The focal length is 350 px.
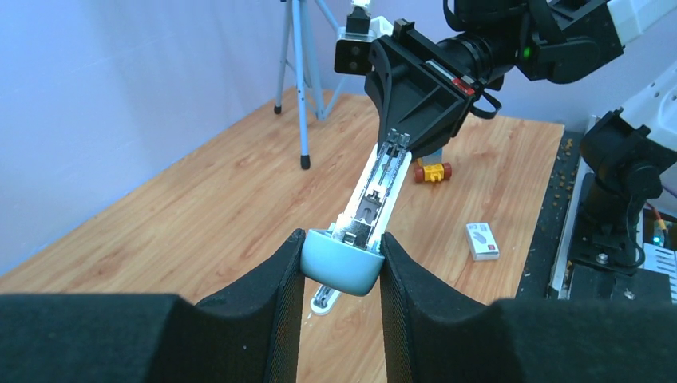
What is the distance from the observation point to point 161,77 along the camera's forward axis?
68.7 centimetres

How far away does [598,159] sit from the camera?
1.364ft

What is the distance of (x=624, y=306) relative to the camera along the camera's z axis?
1.32 inches

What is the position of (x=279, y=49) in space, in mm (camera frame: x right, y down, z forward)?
(-180, -401, 943)

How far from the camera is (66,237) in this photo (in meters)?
0.606

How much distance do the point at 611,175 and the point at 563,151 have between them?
0.250 m

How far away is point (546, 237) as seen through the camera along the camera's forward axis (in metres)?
0.483

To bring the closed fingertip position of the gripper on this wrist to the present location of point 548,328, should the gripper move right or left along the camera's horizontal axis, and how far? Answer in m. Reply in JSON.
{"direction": "right", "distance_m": 0.020}

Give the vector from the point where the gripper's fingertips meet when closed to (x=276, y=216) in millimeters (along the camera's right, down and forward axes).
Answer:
(-114, 18, 432)

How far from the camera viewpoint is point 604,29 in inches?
11.83

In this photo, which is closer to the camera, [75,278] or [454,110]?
[454,110]

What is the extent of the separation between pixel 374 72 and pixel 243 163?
1.524ft

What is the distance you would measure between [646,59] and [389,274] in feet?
2.484

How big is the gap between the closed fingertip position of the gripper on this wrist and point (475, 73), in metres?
0.238

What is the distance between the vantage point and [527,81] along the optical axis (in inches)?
28.25

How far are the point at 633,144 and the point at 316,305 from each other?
410mm

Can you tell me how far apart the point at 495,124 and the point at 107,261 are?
0.765 m

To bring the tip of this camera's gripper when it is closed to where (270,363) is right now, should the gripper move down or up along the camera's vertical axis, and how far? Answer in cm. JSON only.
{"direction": "down", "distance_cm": 1.7}

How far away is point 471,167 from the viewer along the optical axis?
61.7 cm

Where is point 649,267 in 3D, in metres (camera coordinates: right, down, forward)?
(0.376, 0.090, 0.420)

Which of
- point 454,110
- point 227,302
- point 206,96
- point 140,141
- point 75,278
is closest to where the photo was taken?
point 227,302

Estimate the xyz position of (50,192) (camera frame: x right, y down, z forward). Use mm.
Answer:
(-501, -4, 581)

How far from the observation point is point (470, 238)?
1.560 feet

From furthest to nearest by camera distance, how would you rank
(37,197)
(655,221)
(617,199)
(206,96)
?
(206,96)
(37,197)
(655,221)
(617,199)

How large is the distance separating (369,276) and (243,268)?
429mm

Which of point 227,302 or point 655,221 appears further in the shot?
point 655,221

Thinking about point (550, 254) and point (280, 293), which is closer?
point (280, 293)
